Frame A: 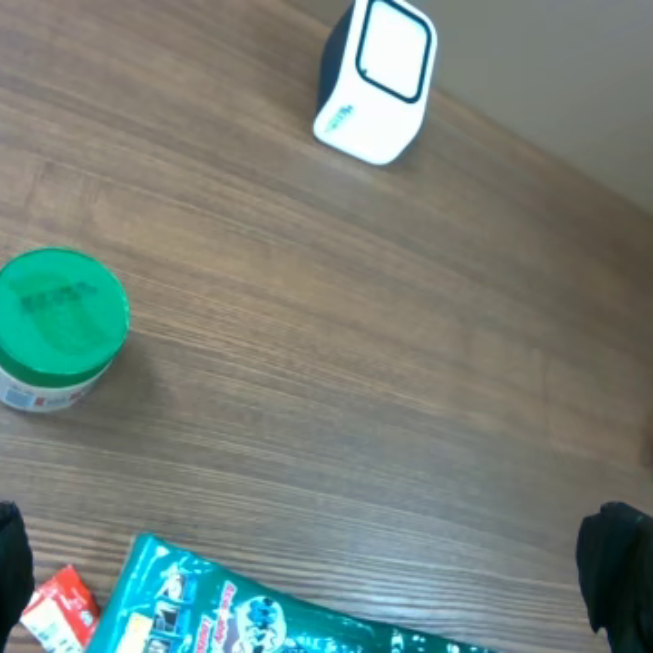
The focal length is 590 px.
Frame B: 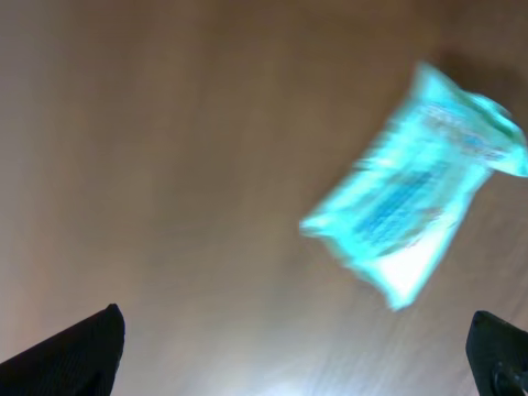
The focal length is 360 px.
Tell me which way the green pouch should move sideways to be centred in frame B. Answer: left
